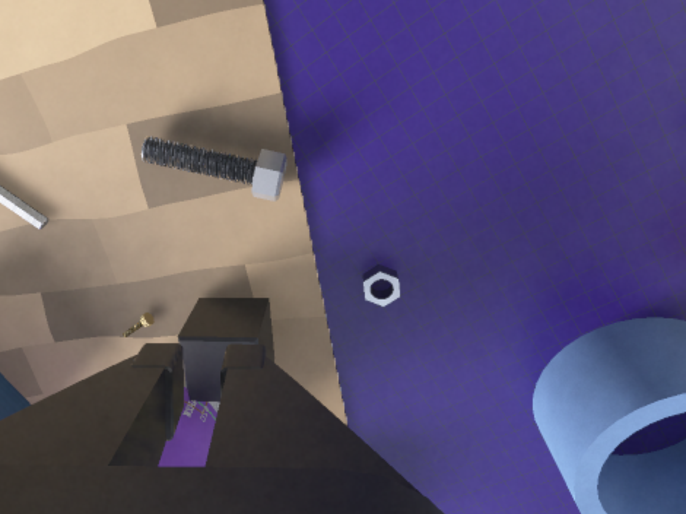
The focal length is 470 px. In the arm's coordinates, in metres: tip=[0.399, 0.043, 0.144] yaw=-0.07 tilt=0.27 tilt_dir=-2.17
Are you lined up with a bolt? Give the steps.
Bolt: pixel (221, 165)
Going straight down, the gripper lands at: (266, 226)
Gap right in the image ≈ -0.017 m
Gap up in the image ≈ 0.032 m
Image right, in the arm's axes = (cos(yaw), sin(yaw)) = (cos(-0.07), sin(-0.07)) = (0.998, -0.070)
Image up, in the arm's axes = (-sin(yaw), cos(yaw)) = (0.070, 0.998)
Move = gap right × image right + gap up × image up = -0.017 × (0.998, -0.070) + 0.032 × (0.070, 0.998) = (-0.015, 0.033) m
Goal = tip + move = (0.399, 0.043) + (-0.015, 0.033) = (0.384, 0.076) m
Distance to move = √((-0.015)² + 0.033²) = 0.036 m
Lined up (within 0.02 m)? 0.036 ≥ 0.02, so no
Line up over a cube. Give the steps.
Cube: pixel (213, 336)
Going straight down, the gripper lands at: (266, 226)
Gap right in the image ≈ -0.017 m
Gap up in the image ≈ -0.039 m
Image right, in the arm's axes = (cos(yaw), sin(yaw)) = (cos(-0.07), sin(-0.07)) = (0.998, -0.070)
Image up, in the arm's axes = (-sin(yaw), cos(yaw)) = (0.070, 0.998)
Move = gap right × image right + gap up × image up = -0.017 × (0.998, -0.070) + (-0.039) × (0.070, 0.998) = (-0.020, -0.038) m
Goal = tip + move = (0.399, 0.043) + (-0.020, -0.038) = (0.379, 0.005) m
Distance to move = √((-0.020)² + (-0.038)²) = 0.043 m
Lined up before moving (within 0.02 m)? 0.043 ≥ 0.02, so no
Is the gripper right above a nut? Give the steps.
Nut: pixel (386, 294)
Going straight down, the gripper lands at: (266, 226)
Gap right in the image ≈ 0.058 m
Gap up in the image ≈ -0.029 m
Image right, in the arm's axes = (cos(yaw), sin(yaw)) = (cos(-0.07), sin(-0.07)) = (0.998, -0.070)
Image up, in the arm's axes = (-sin(yaw), cos(yaw)) = (0.070, 0.998)
Move = gap right × image right + gap up × image up = 0.058 × (0.998, -0.070) + (-0.029) × (0.070, 0.998) = (0.056, -0.033) m
Goal = tip + move = (0.399, 0.043) + (0.056, -0.033) = (0.455, 0.010) m
Distance to move = √(0.056² + (-0.033)²) = 0.065 m
Lined up (within 0.02 m)? 0.065 ≥ 0.02, so no
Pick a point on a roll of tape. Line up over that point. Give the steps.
Roll of tape: pixel (631, 394)
Going straight down, the gripper lands at: (266, 226)
Gap right in the image ≈ 0.153 m
Gap up in the image ≈ -0.044 m
Image right, in the arm's axes = (cos(yaw), sin(yaw)) = (cos(-0.07), sin(-0.07)) = (0.998, -0.070)
Image up, in the arm's axes = (-sin(yaw), cos(yaw)) = (0.070, 0.998)
Move = gap right × image right + gap up × image up = 0.153 × (0.998, -0.070) + (-0.044) × (0.070, 0.998) = (0.150, -0.055) m
Goal = tip + move = (0.399, 0.043) + (0.150, -0.055) = (0.549, -0.012) m
Distance to move = √(0.150² + (-0.055)²) = 0.160 m
Lined up before moving (within 0.02 m)? 0.160 ≥ 0.02, so no
